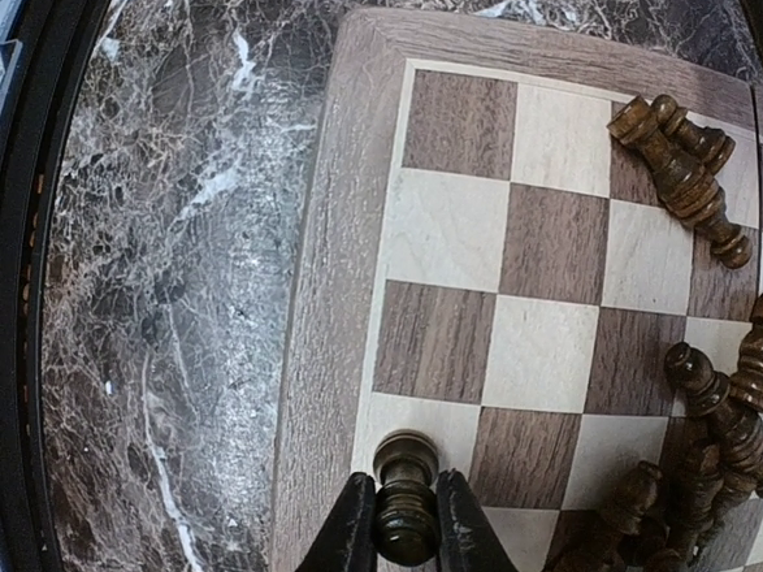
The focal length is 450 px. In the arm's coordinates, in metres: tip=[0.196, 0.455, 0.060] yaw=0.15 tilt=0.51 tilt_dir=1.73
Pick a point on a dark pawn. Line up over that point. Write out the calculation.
Dark pawn: pixel (406, 472)
Where the gripper would land: (407, 432)
Gap right in the picture ≈ 0.000 m
Gap up in the picture ≈ 0.003 m
Picture right, in the arm's axes = (cos(yaw), sin(yaw)) = (cos(0.15), sin(0.15)) = (0.989, 0.149)
Picture up, in the arm's axes = (-sin(yaw), cos(yaw)) = (-0.149, 0.989)
Move = gap right × picture right + gap up × picture up = 0.000 × (0.989, 0.149) + 0.003 × (-0.149, 0.989) = (0.000, 0.003) m
Target = tip + move = (0.196, 0.455) + (0.000, 0.003) = (0.196, 0.458) m
Length of the move = √(0.000² + 0.003²) = 0.003 m
Lined up to begin with (within 0.02 m)? 0.003 < 0.02, so yes
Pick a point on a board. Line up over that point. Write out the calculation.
Board: pixel (324, 276)
Where the gripper would land: (407, 432)
Gap right in the picture ≈ -0.022 m
Gap up in the picture ≈ 0.051 m
Picture right, in the arm's axes = (cos(yaw), sin(yaw)) = (cos(0.15), sin(0.15)) = (0.989, 0.149)
Picture up, in the arm's axes = (-sin(yaw), cos(yaw)) = (-0.149, 0.989)
Move = gap right × picture right + gap up × picture up = -0.022 × (0.989, 0.149) + 0.051 × (-0.149, 0.989) = (-0.029, 0.047) m
Target = tip + move = (0.196, 0.455) + (-0.029, 0.047) = (0.167, 0.502) m
Length of the move = √((-0.029)² + 0.047²) = 0.055 m
Lined up to begin with (within 0.02 m)? 0.055 ≥ 0.02, so no
